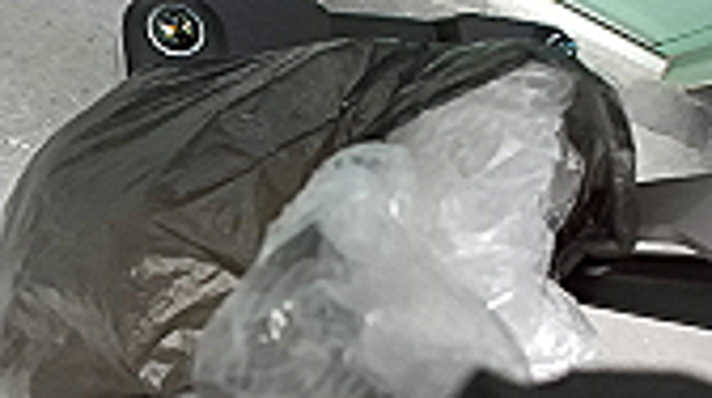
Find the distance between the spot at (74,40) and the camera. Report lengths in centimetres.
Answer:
61 centimetres.
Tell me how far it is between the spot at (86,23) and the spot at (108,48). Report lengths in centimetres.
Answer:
5 centimetres.
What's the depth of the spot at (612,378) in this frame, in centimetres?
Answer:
6 centimetres.
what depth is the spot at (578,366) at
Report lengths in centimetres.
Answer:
15 centimetres.
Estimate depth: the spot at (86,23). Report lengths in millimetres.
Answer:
612 millimetres.
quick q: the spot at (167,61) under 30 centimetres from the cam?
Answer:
No.
